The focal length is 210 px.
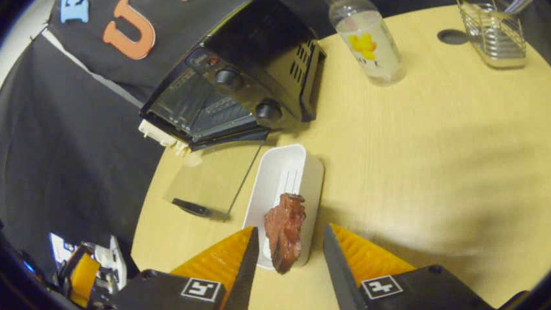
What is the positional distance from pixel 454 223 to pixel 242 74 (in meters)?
0.25

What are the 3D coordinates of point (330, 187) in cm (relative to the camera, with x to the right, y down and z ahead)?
(6.0, 4.1, 22.0)

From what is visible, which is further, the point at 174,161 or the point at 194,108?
the point at 174,161

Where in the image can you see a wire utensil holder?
(493, 28)

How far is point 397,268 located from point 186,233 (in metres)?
0.40

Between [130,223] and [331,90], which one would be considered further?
[130,223]

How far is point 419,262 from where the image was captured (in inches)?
4.48

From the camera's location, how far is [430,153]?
15.6cm

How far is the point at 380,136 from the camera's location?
0.21m

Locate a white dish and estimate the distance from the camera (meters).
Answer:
[284,182], 0.243 meters

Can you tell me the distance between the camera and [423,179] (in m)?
0.15

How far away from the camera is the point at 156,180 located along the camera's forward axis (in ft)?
2.32

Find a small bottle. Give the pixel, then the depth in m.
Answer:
(363, 32), 0.165 m

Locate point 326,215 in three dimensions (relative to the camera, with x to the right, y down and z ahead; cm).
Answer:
(5.2, 7.1, 20.4)

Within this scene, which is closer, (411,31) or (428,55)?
(428,55)

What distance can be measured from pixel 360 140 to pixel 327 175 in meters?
0.06

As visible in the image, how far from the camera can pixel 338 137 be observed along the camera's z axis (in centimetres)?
25.0

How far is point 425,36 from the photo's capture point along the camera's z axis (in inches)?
8.18

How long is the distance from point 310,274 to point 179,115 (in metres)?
0.43

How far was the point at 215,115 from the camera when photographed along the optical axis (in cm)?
42.6
